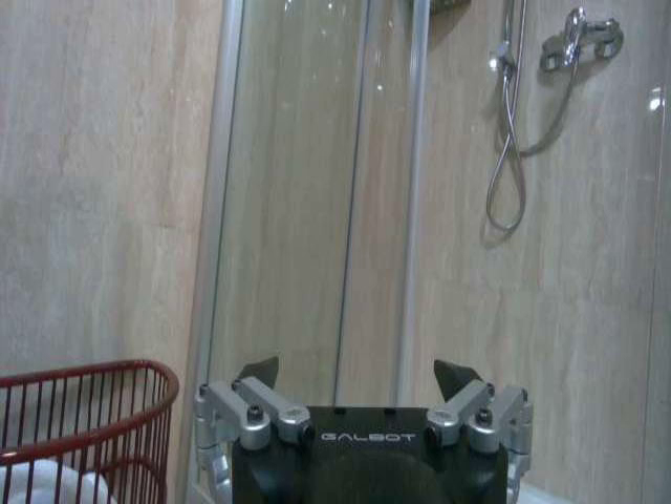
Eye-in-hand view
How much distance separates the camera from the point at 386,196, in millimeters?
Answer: The point at 386,196 sits about 533 mm away.
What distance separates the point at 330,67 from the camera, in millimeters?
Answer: 607 mm, roughly.
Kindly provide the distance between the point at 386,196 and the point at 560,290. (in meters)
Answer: The distance is about 0.833 m.
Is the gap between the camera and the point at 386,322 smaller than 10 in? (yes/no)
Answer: No.
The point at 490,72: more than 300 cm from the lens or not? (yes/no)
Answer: No.
